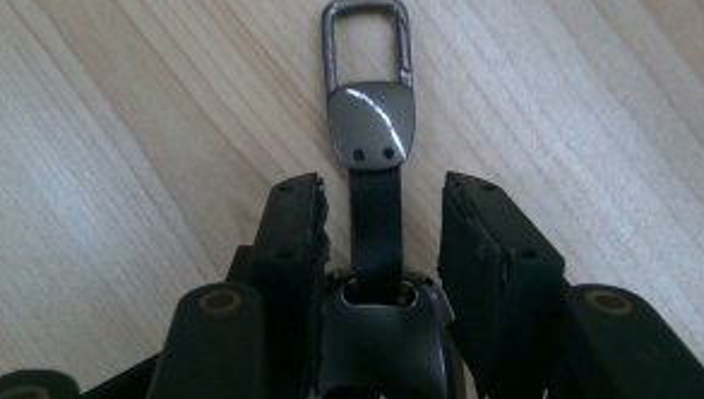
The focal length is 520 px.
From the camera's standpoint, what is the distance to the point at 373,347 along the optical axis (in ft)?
0.379

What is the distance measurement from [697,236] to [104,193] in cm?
15.0

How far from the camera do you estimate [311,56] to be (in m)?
0.131

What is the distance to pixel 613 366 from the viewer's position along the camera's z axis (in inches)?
2.28

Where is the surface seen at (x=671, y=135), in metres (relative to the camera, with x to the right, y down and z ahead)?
(0.078, -0.016, 0.129)

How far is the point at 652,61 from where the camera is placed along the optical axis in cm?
12.8

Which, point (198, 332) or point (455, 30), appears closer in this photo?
point (198, 332)

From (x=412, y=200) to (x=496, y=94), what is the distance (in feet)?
0.110

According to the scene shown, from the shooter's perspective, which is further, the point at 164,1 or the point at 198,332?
the point at 164,1

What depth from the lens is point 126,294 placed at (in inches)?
5.30

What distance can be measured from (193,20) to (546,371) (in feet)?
0.369

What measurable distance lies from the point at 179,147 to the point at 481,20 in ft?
0.271

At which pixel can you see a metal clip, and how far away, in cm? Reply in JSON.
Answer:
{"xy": [368, 80], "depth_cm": 13.0}

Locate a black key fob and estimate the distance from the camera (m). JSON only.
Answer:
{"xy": [376, 392], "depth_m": 0.118}

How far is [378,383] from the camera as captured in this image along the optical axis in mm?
116

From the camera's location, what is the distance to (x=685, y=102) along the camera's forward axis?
0.128 metres

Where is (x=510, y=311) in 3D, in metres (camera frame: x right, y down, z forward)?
(0.023, 0.016, 0.076)

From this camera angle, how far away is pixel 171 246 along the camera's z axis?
0.438 feet
